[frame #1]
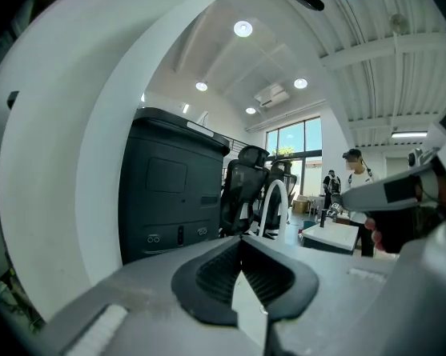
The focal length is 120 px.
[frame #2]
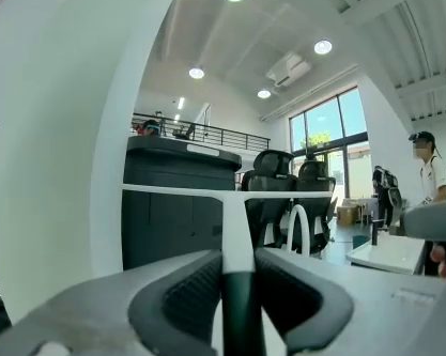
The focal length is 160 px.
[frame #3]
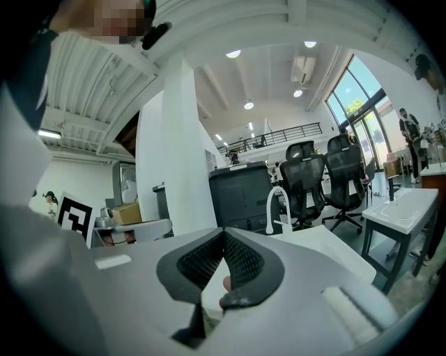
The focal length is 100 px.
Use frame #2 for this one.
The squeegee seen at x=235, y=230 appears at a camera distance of 116 mm.
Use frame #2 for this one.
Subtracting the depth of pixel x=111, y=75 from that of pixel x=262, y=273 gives -114 mm.
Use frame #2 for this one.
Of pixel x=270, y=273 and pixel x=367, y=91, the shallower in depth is pixel x=270, y=273.
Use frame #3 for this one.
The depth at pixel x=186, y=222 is 563 mm.
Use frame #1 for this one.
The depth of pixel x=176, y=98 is 4792 mm.
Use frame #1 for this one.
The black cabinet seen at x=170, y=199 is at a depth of 457 mm.
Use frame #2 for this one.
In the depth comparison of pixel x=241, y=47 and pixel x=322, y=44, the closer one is pixel x=322, y=44.
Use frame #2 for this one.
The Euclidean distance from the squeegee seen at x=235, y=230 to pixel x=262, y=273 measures 35 mm.
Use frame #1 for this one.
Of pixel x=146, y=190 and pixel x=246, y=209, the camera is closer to pixel x=146, y=190.
